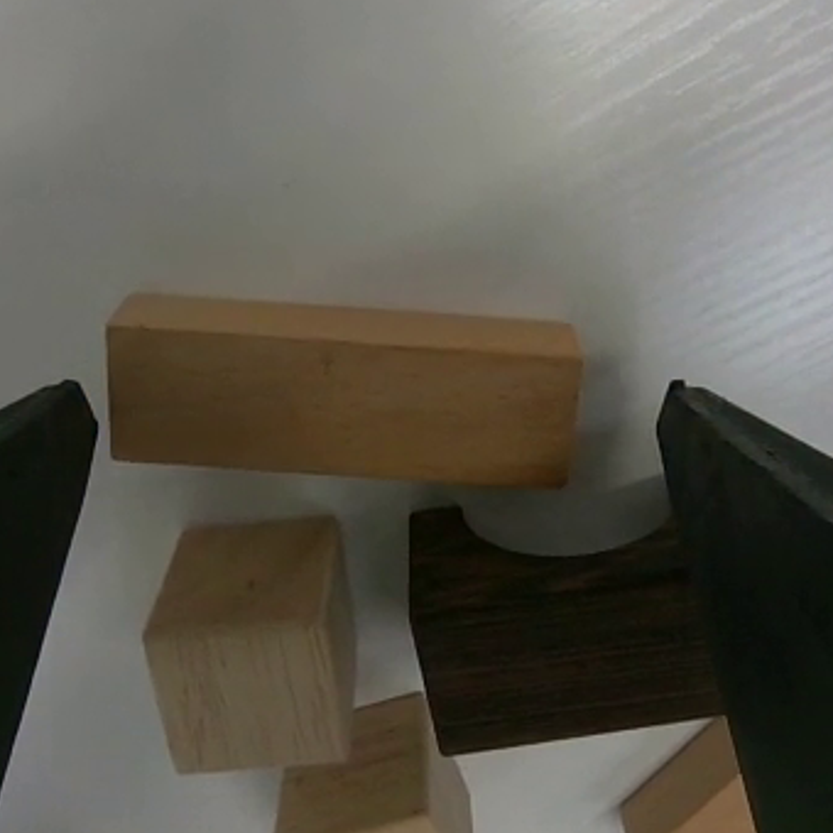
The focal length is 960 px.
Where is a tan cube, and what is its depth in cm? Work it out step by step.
Location: (253, 638)
Opposite edges: (239, 526), (260, 768)
Size in the image = √((260 - 239)² + (768 - 526)²) = 243 px
Actual size ≈ 4.0 cm
Depth = focal length · actual size / size in the image = 960 · 4.0 / 243 = 15.8 cm
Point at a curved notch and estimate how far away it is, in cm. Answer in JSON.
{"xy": [564, 623], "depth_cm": 14.8}
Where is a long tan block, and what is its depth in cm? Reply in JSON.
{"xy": [344, 390], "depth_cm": 15.1}
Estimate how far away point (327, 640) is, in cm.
15.0
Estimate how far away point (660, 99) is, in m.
0.148
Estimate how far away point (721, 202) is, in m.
0.154
